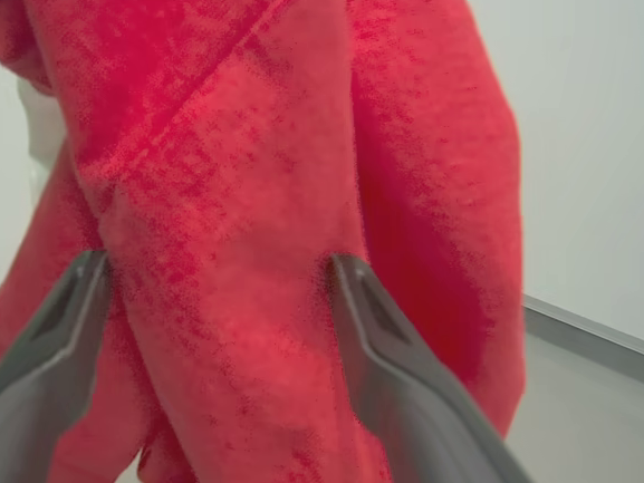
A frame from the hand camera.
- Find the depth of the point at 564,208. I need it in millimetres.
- The photo places the point at 564,208 at a depth of 770 millimetres.
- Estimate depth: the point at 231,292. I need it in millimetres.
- The point at 231,292 appears at a camera distance of 109 millimetres.
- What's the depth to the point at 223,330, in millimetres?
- In camera coordinates, the point at 223,330 has a depth of 109 millimetres.
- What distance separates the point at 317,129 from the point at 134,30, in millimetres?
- The vector from the point at 317,129 to the point at 134,30 has a length of 39 millimetres.
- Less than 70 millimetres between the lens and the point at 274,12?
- no
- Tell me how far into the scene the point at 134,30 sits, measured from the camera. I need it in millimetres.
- From the viewpoint of this photo, the point at 134,30 is 91 millimetres away.
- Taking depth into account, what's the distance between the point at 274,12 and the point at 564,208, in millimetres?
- The straight-line distance between the point at 274,12 and the point at 564,208 is 740 millimetres.
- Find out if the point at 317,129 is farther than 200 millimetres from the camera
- no
